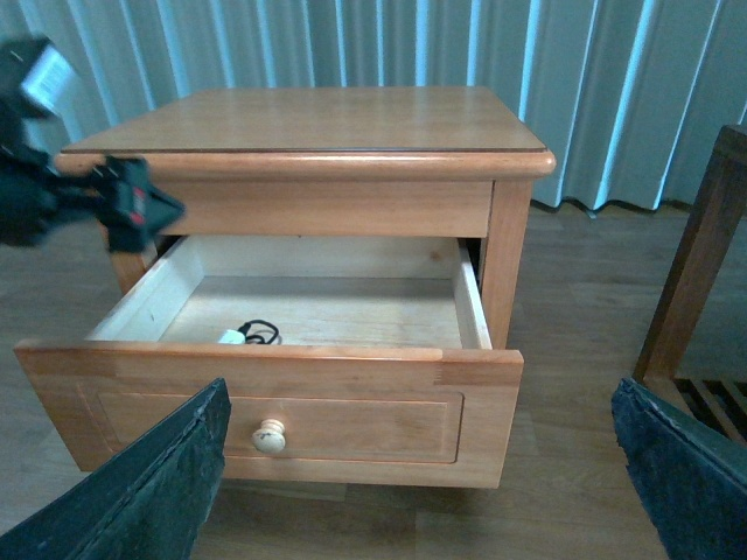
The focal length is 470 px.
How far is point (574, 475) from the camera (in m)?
0.689
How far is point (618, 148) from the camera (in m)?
1.407
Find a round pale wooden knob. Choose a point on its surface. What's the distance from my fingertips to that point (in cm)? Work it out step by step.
Where the fingertips would meet: at (411, 390), depth ≈ 10.0 cm
Round pale wooden knob: at (270, 436), depth ≈ 34.3 cm
Ahead = object depth - fingertip depth = 34.3 - 10.0 = 24.3 cm
Right of the fingertips ≈ -8.5 cm
Down from the fingertips ≈ 8.9 cm
Total distance = sqrt(ahead^2 + right^2 + down^2) = sqrt(24.3^2 + (-8.5)^2 + 8.9^2) = 27.2 cm
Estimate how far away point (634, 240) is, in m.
1.319
